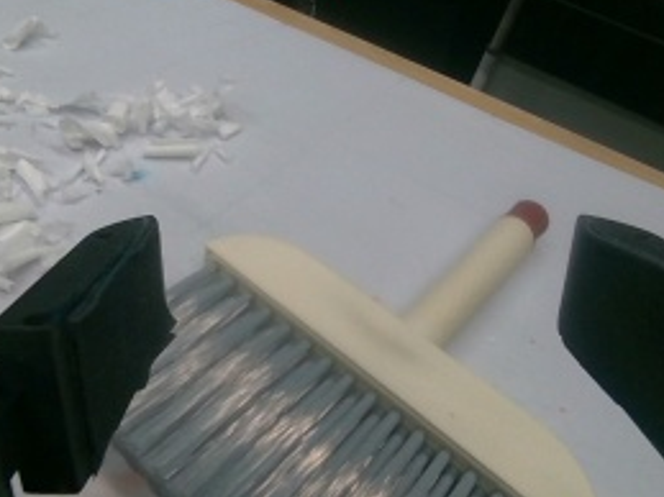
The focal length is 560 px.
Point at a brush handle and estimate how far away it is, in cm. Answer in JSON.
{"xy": [434, 318], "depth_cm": 24.2}
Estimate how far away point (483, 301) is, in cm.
26.3
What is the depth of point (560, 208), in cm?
35.5
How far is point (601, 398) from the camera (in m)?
0.23
